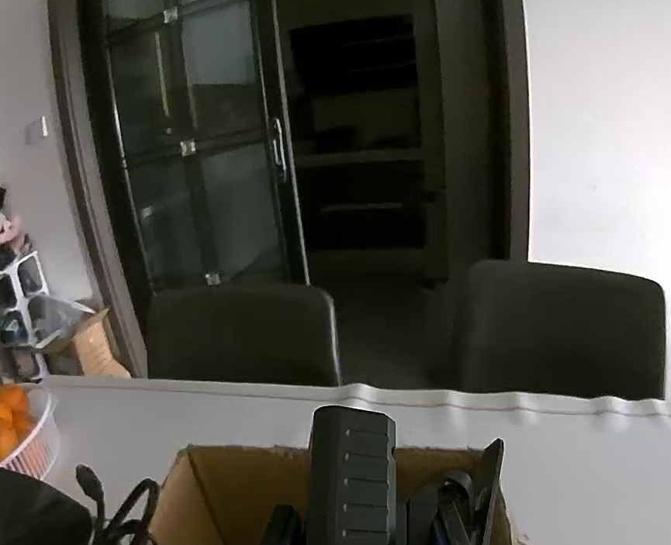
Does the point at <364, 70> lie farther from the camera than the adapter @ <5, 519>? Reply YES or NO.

YES.

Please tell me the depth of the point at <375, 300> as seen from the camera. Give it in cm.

Roughly 269.3 centimeters.

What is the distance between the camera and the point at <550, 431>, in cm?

Depth: 52.2 centimeters.

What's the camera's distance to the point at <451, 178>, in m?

Somewhere near 1.570 meters.

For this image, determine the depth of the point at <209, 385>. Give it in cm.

About 71.7 centimeters.

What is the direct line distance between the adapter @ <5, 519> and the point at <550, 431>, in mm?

I'd say 566 millimeters.

